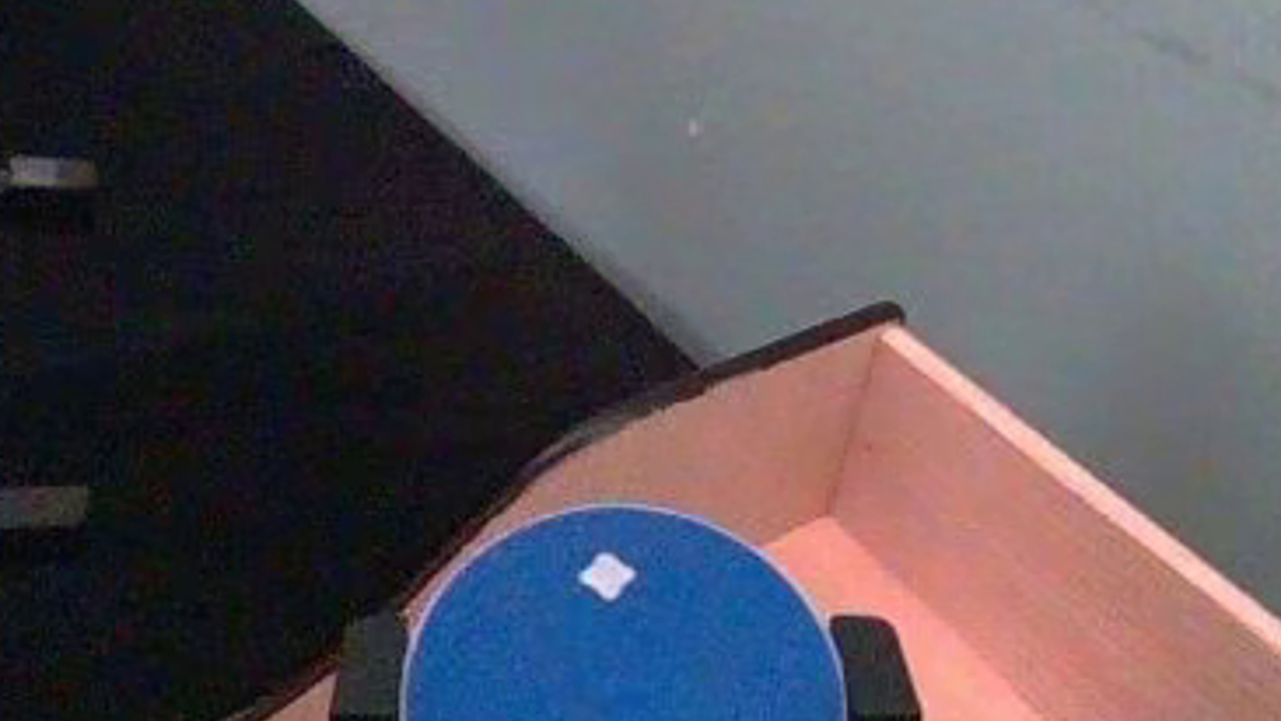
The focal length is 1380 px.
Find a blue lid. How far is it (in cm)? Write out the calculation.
Location: (621, 691)
Endpoints: (404, 710), (841, 710)
Size in pixels = 841 - 404 = 437 px
Actual size ~ 4.6 cm
Depth = focal length * actual size / size in pixels = 1380 * 4.6 / 437 = 14.5 cm
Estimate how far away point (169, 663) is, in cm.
36.4
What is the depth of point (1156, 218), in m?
0.33
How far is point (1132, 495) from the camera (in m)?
0.36
